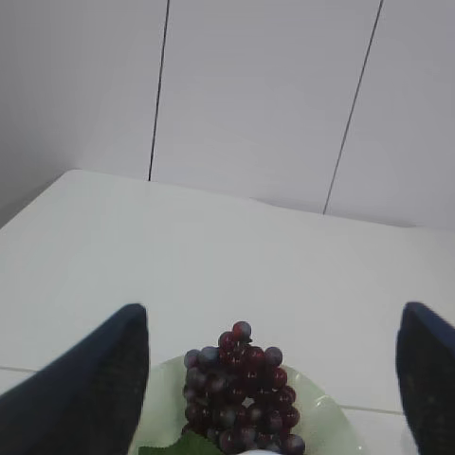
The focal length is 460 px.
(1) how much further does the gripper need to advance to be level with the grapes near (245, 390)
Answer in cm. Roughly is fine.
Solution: 21cm
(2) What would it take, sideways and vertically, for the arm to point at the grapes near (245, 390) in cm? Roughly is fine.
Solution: Left: 2cm / down: 20cm
